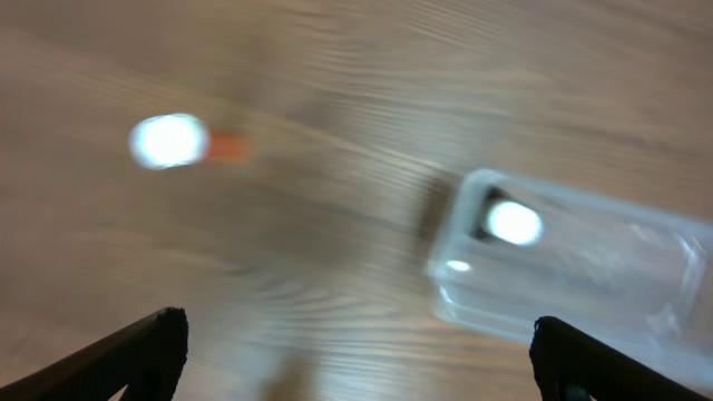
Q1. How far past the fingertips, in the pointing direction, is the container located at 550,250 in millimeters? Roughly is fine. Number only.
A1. 256

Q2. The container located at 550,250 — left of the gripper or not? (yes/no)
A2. No.

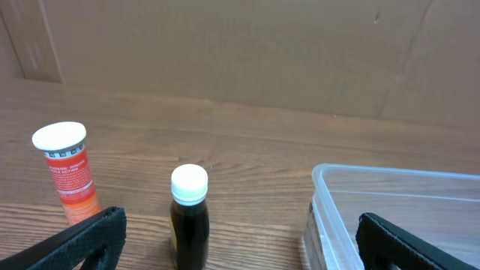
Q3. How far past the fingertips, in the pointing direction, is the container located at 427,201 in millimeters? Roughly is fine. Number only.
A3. 145

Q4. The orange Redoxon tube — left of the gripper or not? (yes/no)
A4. Yes.

